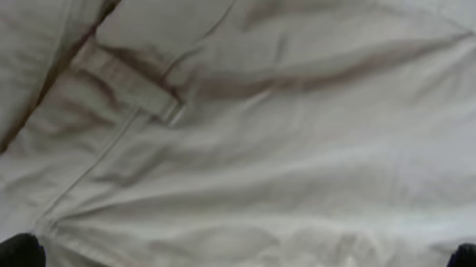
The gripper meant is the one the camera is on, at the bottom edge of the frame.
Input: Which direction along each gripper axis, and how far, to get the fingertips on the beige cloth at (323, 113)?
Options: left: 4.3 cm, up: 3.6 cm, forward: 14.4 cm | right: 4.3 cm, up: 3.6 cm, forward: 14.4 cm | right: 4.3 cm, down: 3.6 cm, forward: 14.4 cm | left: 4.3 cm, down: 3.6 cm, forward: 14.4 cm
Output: right: 4.3 cm, down: 3.6 cm, forward: 14.4 cm
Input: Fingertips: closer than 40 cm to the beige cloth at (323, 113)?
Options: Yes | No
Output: Yes
